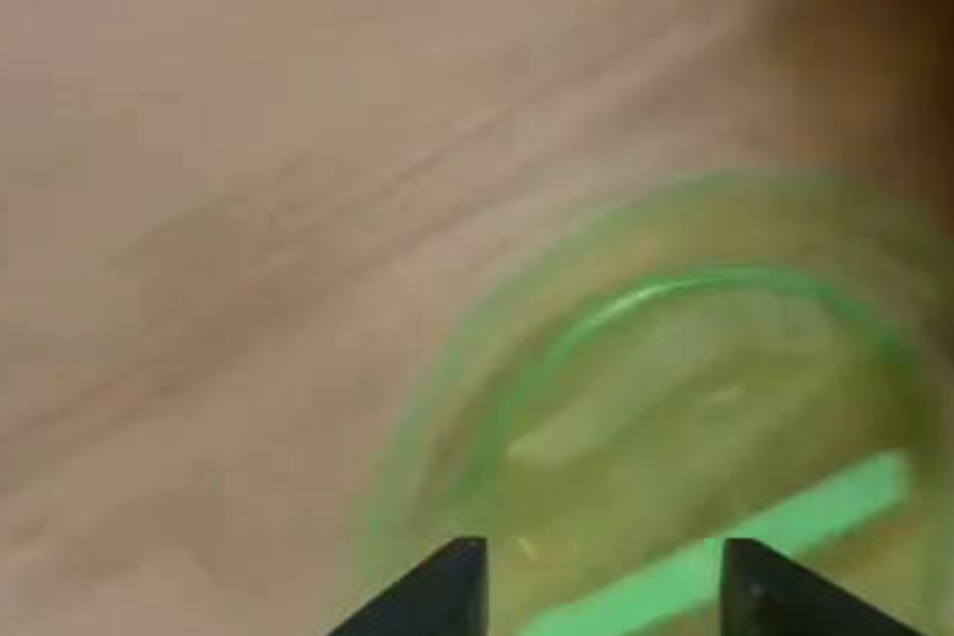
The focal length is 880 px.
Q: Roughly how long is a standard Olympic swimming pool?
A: 50 metres
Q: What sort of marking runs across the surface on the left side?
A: Diagonal wood-grain-like streaks
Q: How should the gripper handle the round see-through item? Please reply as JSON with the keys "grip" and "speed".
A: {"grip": "gentle hold on the rim", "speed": "slow"}
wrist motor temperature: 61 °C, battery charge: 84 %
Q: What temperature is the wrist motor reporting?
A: 61 °C
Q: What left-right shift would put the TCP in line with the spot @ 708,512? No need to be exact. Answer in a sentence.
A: The TCP must translate sideways to align with the spot @ 708,512, by 3 centimetres right.
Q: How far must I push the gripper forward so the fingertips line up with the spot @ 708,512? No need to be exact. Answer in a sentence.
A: Along the gripper's pointing direction, the spot @ 708,512 lies ahead of the fingertips by 7 centimetres.
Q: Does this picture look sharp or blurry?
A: Blurry
